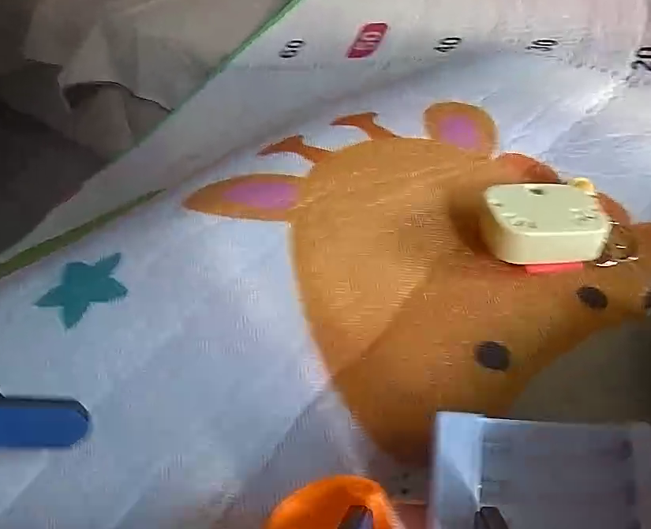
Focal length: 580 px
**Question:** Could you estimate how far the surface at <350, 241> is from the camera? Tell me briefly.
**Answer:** The surface at <350, 241> lies at roughly 26.3 centimeters from the camera.

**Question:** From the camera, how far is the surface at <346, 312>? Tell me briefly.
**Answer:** The camera is separated from the surface at <346, 312> by 23.8 centimeters.

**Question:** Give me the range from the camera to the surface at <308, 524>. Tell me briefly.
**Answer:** The surface at <308, 524> lies at roughly 13.0 centimeters from the camera.

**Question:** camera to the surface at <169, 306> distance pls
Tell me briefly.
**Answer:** From the lens, the surface at <169, 306> is about 23.9 centimeters away.

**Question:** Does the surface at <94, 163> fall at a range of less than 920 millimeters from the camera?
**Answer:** No.

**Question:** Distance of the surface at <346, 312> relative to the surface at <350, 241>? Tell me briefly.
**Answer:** The surface at <350, 241> and the surface at <346, 312> sit about 3.8 centimeters from each other.

